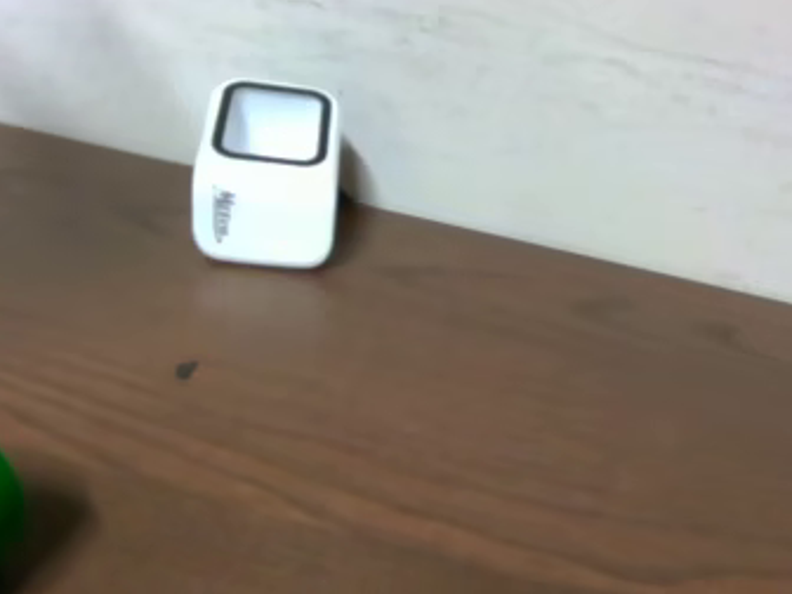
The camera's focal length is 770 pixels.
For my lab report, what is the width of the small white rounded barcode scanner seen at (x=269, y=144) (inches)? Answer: 3.4 in
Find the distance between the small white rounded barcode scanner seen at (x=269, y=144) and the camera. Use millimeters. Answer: 491 mm
